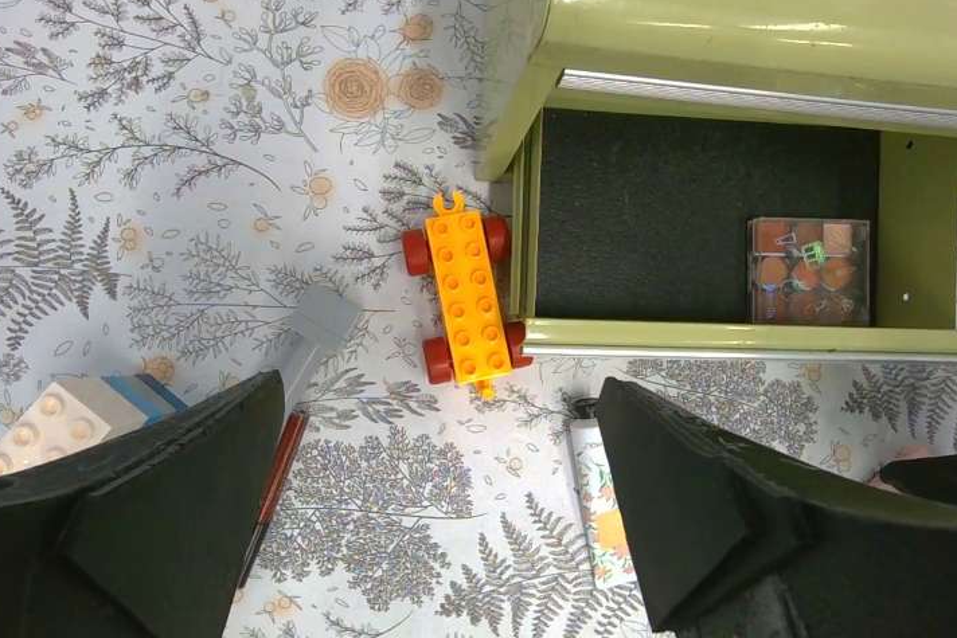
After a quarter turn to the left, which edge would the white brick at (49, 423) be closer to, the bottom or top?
bottom
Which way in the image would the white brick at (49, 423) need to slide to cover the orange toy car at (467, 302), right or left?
right
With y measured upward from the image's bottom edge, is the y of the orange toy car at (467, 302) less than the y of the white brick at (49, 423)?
no
